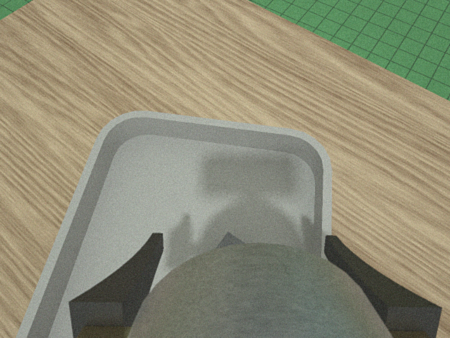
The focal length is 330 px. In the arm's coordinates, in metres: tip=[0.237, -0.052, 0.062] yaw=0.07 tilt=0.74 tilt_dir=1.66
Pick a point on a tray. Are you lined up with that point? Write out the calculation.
Tray: at (181, 201)
Where the gripper would land if lowered straight down: (240, 263)
Gap right in the picture ~ -0.046 m
Gap up in the picture ~ 0.052 m
Picture right, in the arm's axes = (cos(yaw), sin(yaw)) = (cos(0.07), sin(0.07)) = (0.998, 0.070)
Picture up, in the arm's axes = (-sin(yaw), cos(yaw)) = (-0.070, 0.998)
Move = gap right * picture right + gap up * picture up = -0.046 * (0.998, 0.070) + 0.052 * (-0.070, 0.998) = (-0.050, 0.049) m
Goal = tip + move = (0.237, -0.052) + (-0.050, 0.049) = (0.187, -0.003) m
Length of the move = sqrt((-0.050)**2 + 0.049**2) = 0.070 m
Lined up (within 0.02 m)? 0.070 >= 0.02, so no
